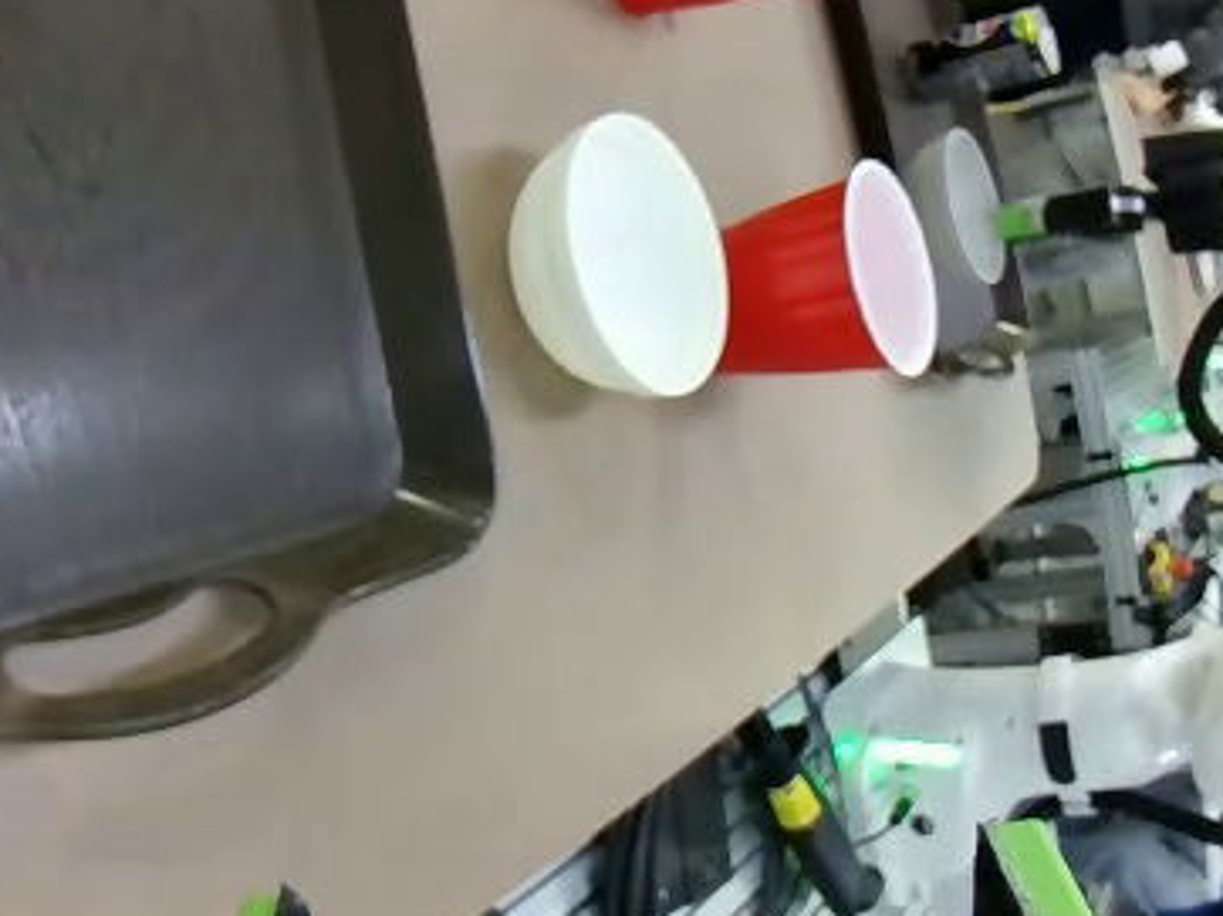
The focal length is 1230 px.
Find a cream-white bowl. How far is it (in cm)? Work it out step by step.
Location: (616, 255)
Opposite edges: (582, 125), (650, 397)
Size in pixels = sqrt((650 - 582)^2 + (397 - 125)^2) = 280 px
Physical size: about 10.7 cm
Depth = focal length * physical size / size in pixels = 1230 * 10.7 / 280 = 47.0 cm
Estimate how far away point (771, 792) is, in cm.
85.3
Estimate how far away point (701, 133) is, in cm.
61.4
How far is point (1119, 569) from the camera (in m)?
2.43
